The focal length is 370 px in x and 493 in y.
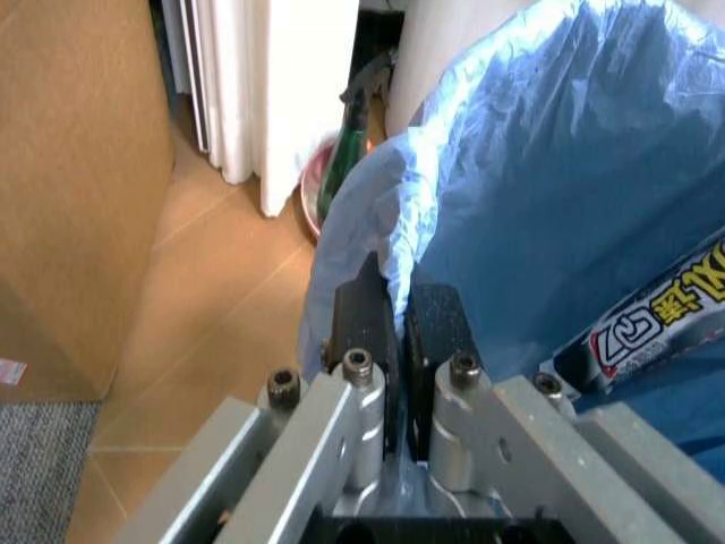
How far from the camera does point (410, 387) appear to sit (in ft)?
0.334

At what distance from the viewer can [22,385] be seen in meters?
0.393

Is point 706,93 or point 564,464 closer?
point 564,464

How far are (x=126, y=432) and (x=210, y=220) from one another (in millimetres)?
255

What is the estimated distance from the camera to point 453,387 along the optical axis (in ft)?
0.284

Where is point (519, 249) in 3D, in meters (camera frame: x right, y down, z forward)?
(0.096, -0.010, 0.220)

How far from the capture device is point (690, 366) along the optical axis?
0.192 metres

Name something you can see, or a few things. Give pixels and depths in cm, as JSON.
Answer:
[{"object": "printed packet", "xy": [646, 329], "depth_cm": 20.2}]

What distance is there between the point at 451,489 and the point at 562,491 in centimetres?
3.7

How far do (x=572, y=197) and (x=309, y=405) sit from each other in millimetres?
180

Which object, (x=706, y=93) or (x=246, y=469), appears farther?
(x=706, y=93)

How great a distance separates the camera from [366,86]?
0.477m

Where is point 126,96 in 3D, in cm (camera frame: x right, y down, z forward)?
(-27.2, -15.3, 42.2)

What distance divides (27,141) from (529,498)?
1.245ft

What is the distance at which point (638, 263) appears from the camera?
20.0 cm

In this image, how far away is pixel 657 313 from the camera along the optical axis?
19.6cm

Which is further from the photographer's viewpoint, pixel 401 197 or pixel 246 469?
pixel 401 197

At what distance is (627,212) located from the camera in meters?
0.191
